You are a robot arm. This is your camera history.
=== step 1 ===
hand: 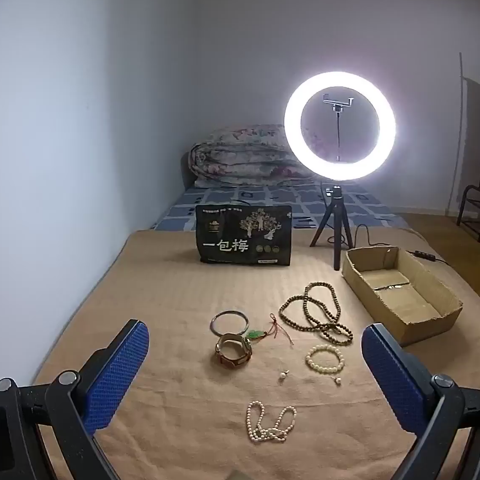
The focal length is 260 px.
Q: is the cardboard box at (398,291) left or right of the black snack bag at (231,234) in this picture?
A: Right.
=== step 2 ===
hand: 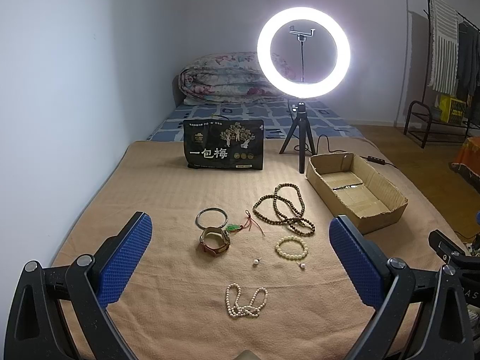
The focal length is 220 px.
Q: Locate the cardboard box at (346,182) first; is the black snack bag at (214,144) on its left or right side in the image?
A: Left.
